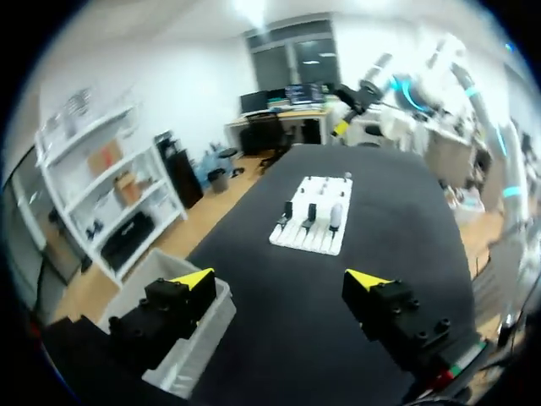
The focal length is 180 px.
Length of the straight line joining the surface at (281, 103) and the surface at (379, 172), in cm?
Roughly 286.7 cm in a straight line.
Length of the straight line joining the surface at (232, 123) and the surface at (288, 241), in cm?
Roughly 281.4 cm in a straight line.
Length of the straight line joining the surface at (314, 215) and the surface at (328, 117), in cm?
Roughly 249.6 cm in a straight line.
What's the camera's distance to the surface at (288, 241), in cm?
About 38.2 cm.
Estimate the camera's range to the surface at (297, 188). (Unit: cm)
Roughly 56.5 cm.
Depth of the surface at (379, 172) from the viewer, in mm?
558 mm or so.
